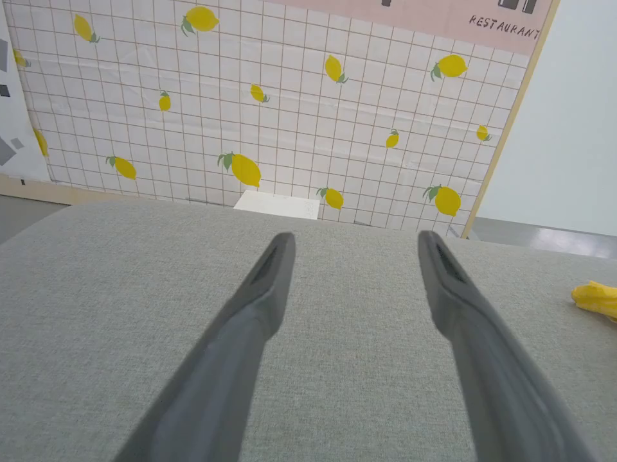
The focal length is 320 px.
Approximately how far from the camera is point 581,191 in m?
1.009

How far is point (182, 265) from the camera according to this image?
31.3 cm

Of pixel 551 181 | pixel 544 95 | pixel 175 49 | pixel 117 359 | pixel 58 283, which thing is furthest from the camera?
pixel 551 181

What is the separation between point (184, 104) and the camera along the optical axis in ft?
2.724

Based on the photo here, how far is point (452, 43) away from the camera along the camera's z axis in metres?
0.691

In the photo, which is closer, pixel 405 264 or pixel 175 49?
pixel 405 264

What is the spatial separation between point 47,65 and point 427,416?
1.079 meters

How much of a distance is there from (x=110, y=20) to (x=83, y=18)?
0.064 meters

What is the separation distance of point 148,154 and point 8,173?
447mm

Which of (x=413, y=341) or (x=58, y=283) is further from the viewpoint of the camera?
(x=58, y=283)

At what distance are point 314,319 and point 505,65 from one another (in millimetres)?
798

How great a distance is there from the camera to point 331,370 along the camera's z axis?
0.733 feet

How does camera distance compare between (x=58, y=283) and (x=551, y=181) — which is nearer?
(x=58, y=283)

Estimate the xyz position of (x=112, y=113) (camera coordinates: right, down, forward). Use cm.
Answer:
(-51.0, -30.7, 86.0)

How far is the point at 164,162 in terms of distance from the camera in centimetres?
92.1

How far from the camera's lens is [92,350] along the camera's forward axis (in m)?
0.231

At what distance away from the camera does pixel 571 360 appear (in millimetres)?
241

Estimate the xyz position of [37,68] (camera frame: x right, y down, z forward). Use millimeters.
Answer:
(-672, -403, 813)

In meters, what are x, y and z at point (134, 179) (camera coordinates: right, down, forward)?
(-0.499, -0.151, 0.960)

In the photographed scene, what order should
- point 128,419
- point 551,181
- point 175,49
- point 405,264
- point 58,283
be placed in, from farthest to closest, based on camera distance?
point 551,181, point 175,49, point 405,264, point 58,283, point 128,419

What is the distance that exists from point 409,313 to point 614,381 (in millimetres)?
172

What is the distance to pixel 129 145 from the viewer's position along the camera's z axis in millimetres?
903

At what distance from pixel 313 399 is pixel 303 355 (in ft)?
0.110
